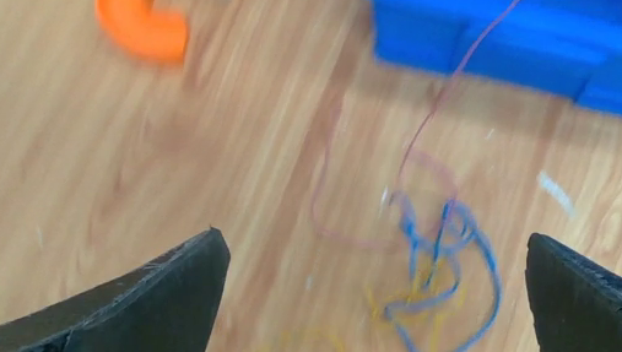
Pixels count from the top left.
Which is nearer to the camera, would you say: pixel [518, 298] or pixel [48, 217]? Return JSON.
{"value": "pixel [518, 298]"}
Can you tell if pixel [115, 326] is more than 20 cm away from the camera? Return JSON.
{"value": false}
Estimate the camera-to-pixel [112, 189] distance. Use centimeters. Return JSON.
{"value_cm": 36.0}
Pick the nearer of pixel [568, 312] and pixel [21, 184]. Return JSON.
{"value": "pixel [568, 312]"}
